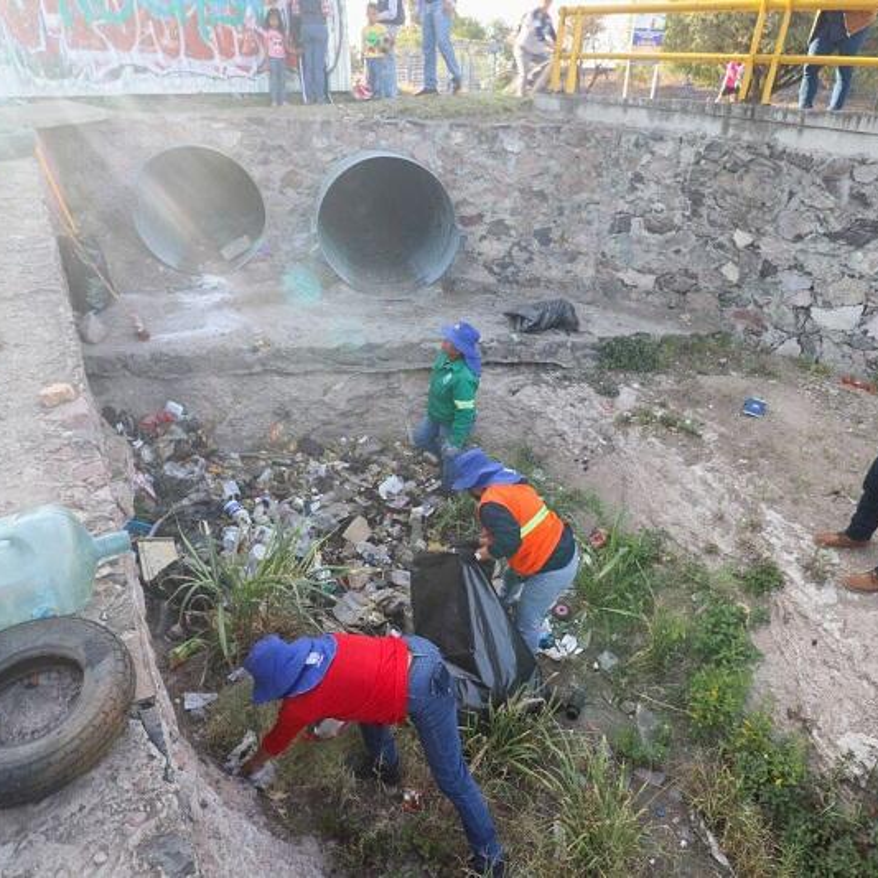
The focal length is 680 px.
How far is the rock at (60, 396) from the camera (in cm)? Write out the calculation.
Endpoints: (37, 400), (76, 388)
Real size: about 21.4 cm
Size in the image = sqrt((76 - 37)^2 + (400 - 388)^2) = 41 px
Distance from the camera = focal length * real size / size in the image = 680 * 21.4 / 41 = 354.9 cm
